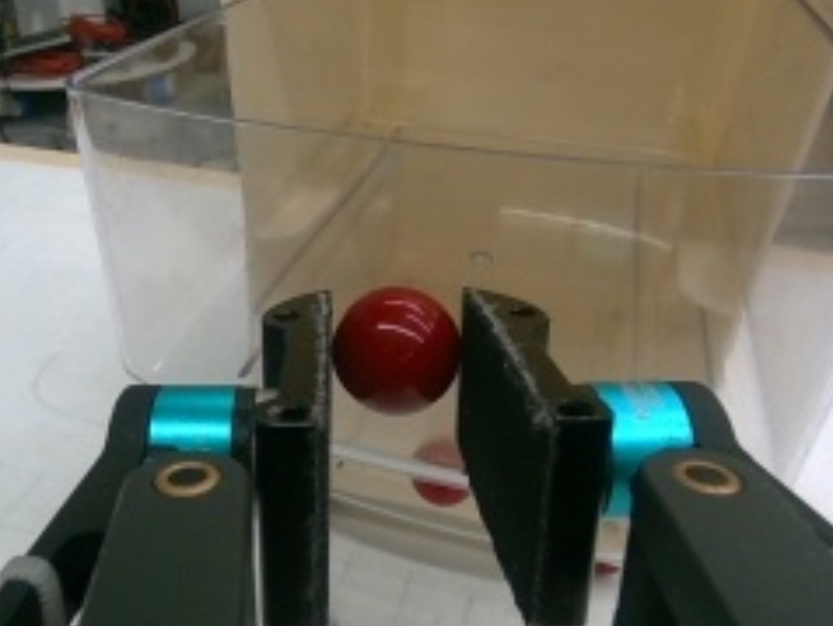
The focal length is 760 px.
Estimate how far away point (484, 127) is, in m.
0.30
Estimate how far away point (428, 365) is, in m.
0.11
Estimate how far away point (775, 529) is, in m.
0.06
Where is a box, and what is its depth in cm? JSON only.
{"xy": [589, 134], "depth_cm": 29.0}
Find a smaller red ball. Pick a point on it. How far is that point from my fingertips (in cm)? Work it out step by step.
Where the fingertips would meet: pixel (377, 372), depth ≈ 11.2 cm
Smaller red ball: pixel (397, 344), depth ≈ 10.9 cm
Ahead = object depth − fingertip depth = 10.9 − 11.2 = -0.3 cm
Right of the fingertips ≈ 0.3 cm
Down from the fingertips ≈ -0.4 cm
Straight-line distance = √(ahead² + right² + down²) = √((-0.3)² + 0.3² + (-0.4)²) = 0.6 cm
